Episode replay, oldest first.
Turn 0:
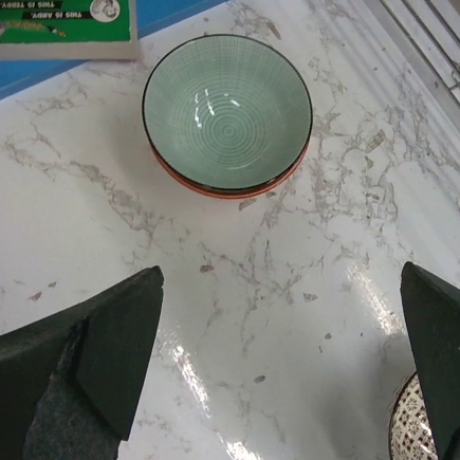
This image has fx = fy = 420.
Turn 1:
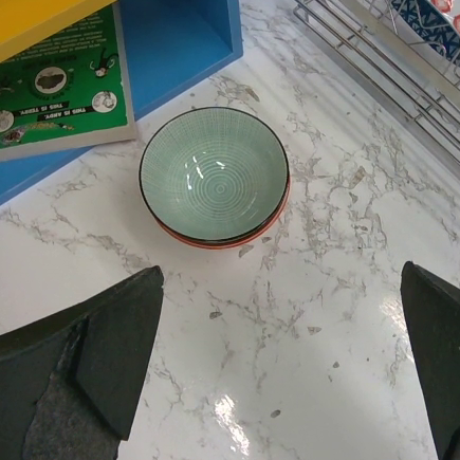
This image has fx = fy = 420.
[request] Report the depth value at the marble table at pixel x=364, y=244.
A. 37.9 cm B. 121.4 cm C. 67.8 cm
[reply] A
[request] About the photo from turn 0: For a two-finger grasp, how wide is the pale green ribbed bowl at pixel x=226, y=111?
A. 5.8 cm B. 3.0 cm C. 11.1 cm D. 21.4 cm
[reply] C
